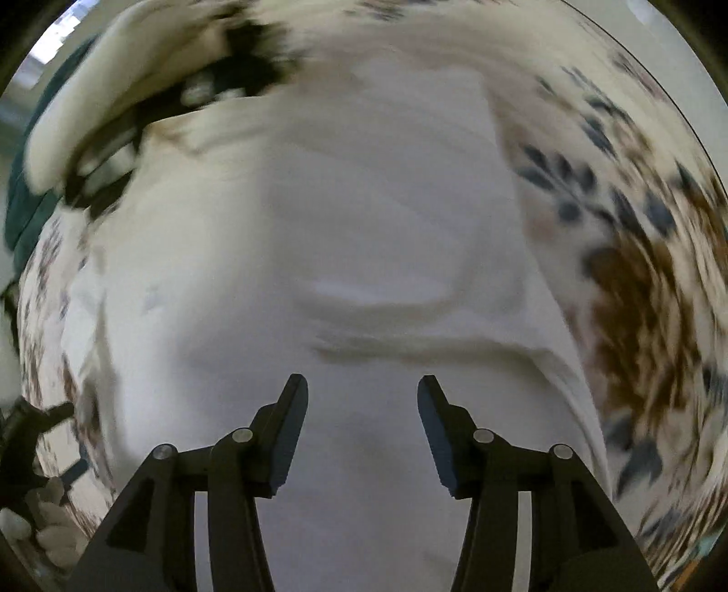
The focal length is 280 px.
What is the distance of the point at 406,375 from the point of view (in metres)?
0.166

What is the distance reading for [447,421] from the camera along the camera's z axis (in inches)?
3.26

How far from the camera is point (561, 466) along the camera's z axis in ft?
0.181

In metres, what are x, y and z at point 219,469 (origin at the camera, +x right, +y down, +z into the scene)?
(-0.039, 0.043, 0.058)

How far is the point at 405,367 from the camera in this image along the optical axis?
0.167 metres

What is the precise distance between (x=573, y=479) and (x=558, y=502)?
0.010 meters

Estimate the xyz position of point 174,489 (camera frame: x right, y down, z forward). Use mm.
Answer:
(-52, 50, 50)

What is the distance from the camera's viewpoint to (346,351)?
0.558 ft

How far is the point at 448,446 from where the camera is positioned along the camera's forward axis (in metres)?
0.074

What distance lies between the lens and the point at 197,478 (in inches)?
2.32

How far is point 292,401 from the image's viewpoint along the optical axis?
0.314 ft

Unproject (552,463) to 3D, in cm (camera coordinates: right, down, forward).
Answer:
(5.5, 4.5, 5.8)

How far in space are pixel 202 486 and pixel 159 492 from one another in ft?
0.051

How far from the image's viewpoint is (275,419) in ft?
0.276
